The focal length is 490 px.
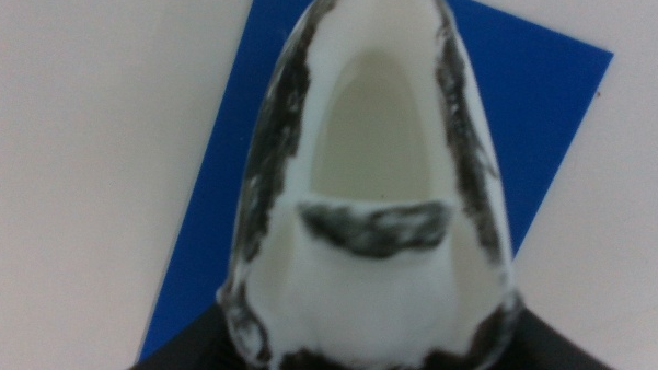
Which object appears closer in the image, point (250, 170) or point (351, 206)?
point (351, 206)

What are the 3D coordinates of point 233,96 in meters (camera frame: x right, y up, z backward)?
(-0.031, 0.029, -0.162)

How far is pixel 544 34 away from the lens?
0.147 m

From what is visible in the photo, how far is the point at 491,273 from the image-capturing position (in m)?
0.163

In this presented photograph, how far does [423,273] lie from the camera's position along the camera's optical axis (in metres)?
0.092

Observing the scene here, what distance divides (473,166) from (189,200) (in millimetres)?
96

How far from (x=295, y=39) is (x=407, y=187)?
0.168ft

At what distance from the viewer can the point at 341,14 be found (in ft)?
0.440

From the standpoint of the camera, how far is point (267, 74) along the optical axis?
15.9cm

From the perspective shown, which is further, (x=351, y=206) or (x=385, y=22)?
(x=385, y=22)

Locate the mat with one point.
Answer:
[543,107]

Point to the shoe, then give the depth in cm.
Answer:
(374,184), 12.6 cm

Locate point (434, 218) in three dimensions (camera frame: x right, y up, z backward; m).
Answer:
(0.021, -0.007, -0.101)

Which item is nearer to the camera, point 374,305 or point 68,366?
point 374,305

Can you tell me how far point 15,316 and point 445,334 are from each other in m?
0.175

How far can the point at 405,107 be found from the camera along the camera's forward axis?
0.442 feet

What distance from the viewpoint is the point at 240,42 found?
0.518 feet

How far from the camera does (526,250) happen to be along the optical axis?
0.527ft
